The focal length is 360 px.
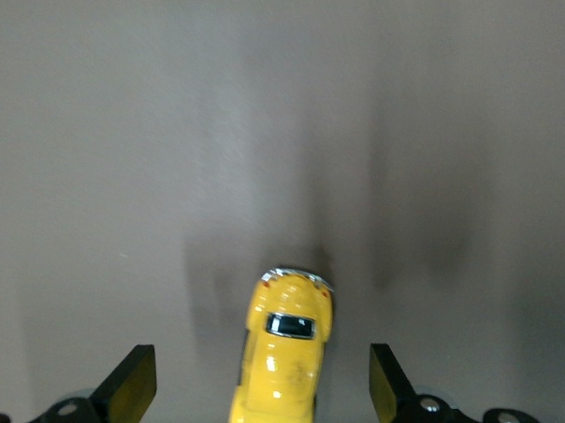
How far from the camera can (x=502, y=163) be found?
0.604 feet

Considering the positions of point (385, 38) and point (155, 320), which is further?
point (155, 320)

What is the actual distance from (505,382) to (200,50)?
244 millimetres

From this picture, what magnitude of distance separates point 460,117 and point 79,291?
0.226 meters

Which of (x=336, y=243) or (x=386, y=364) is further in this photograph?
(x=336, y=243)

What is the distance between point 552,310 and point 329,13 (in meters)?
0.196

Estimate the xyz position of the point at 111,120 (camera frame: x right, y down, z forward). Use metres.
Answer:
(-0.089, -0.047, 0.189)

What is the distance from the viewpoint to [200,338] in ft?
0.671

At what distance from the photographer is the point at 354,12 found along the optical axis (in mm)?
178

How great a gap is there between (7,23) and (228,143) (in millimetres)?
125

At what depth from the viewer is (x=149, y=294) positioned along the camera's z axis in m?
0.202

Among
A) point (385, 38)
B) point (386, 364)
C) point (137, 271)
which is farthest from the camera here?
point (137, 271)

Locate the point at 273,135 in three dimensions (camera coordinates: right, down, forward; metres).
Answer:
(-0.005, -0.039, 0.189)

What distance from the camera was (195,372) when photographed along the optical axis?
0.207m

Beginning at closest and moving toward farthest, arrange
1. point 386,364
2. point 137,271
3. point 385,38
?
1. point 386,364
2. point 385,38
3. point 137,271

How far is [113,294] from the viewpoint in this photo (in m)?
0.203

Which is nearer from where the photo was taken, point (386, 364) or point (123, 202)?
point (386, 364)

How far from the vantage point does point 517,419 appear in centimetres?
9.2

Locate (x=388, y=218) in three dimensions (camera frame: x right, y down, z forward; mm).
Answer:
(56, 4, 191)

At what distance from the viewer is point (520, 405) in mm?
203

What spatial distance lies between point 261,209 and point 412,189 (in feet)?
0.263

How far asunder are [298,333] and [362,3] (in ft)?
0.545

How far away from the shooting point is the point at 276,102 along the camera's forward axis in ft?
0.609
